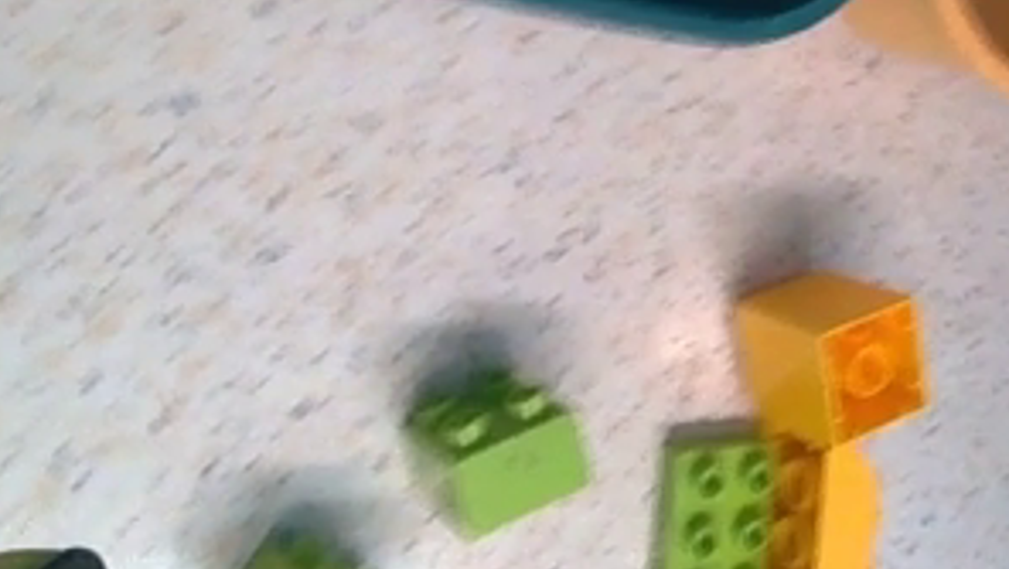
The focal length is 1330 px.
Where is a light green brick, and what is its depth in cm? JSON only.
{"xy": [499, 444], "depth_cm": 29.3}
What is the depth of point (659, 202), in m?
0.346
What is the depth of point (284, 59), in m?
0.290
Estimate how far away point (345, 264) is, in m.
0.302
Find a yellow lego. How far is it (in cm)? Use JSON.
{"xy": [833, 362], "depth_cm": 33.7}
